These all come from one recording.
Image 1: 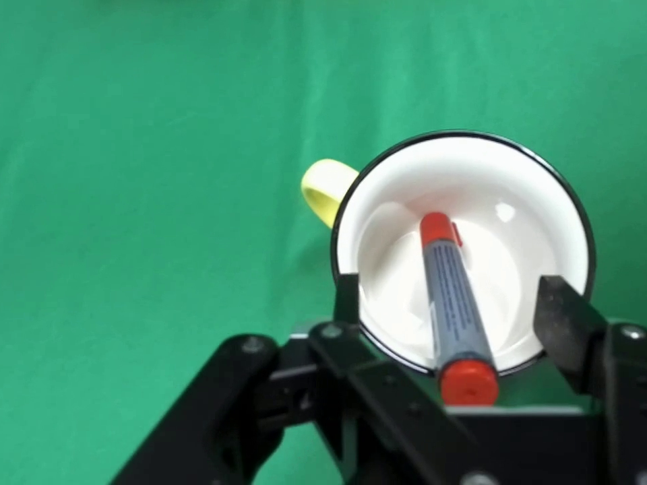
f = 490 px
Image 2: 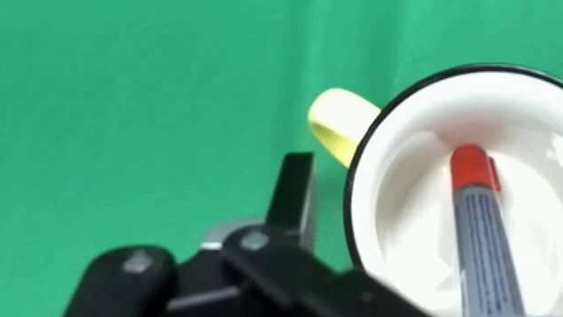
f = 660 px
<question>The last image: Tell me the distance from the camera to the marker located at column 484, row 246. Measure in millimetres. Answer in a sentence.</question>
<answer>The estimated depth of the marker located at column 484, row 246 from the camera is 205 millimeters.</answer>
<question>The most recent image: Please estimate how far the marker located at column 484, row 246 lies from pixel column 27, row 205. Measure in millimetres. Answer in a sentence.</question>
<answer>A string stretched from the marker located at column 484, row 246 to pixel column 27, row 205 would measure 221 millimeters.</answer>
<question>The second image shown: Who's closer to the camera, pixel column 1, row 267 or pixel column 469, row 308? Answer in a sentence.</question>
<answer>Of pixel column 1, row 267 and pixel column 469, row 308, nearest the camera position is pixel column 469, row 308.</answer>
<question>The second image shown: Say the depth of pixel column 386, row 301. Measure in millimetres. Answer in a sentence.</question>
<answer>The depth of pixel column 386, row 301 is 93 millimeters.</answer>
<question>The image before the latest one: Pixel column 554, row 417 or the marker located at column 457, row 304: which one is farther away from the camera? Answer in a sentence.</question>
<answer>Looking at pixel column 554, row 417 and the marker located at column 457, row 304, the one further back is the marker located at column 457, row 304.</answer>
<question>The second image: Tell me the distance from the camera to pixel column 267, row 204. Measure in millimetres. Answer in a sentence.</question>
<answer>The z-distance from the camera to pixel column 267, row 204 is 305 millimeters.</answer>
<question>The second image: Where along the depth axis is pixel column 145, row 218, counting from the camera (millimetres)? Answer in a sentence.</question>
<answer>The distance between the lens and pixel column 145, row 218 is 316 millimeters.</answer>
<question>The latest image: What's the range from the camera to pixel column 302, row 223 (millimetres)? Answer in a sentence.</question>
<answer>The camera is separated from pixel column 302, row 223 by 128 millimeters.</answer>
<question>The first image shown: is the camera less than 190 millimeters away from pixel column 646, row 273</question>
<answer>No.</answer>
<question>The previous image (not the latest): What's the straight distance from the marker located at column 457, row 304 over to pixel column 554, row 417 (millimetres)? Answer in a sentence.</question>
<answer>From the marker located at column 457, row 304 to pixel column 554, row 417 it is 79 millimeters.</answer>
